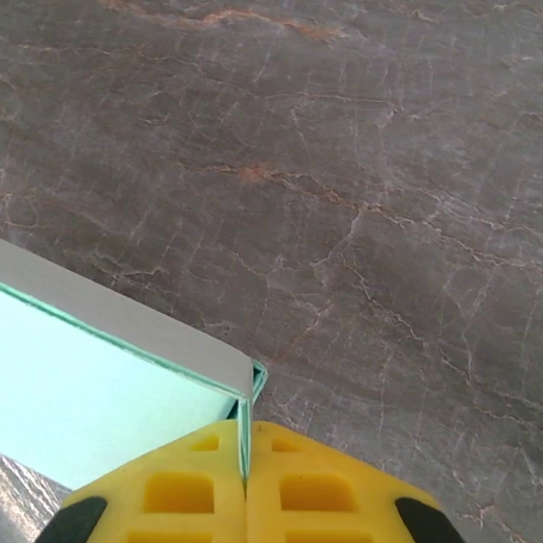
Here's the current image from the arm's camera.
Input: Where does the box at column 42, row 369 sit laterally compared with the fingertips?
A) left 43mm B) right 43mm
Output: A
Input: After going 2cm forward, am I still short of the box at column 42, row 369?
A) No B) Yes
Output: A
